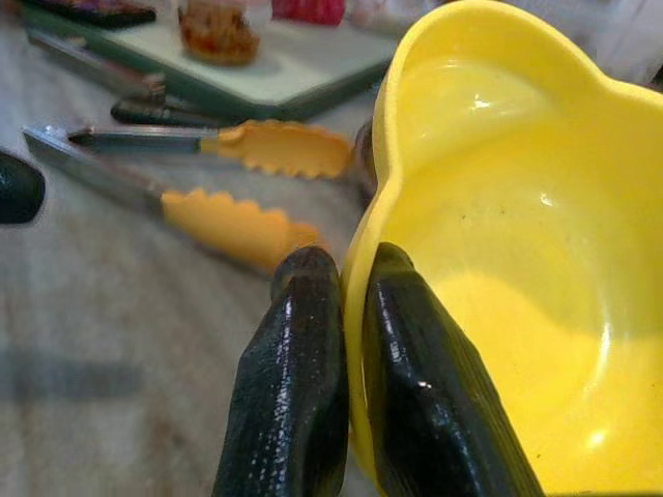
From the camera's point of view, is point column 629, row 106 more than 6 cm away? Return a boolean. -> True
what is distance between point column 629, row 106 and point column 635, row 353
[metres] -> Around 0.080 m
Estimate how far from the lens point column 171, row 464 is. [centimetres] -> Around 13.6 cm
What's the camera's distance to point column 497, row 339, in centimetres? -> Around 13.4 cm
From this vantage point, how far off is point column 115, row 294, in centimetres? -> Around 18.3 cm
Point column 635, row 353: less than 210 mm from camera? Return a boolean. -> True
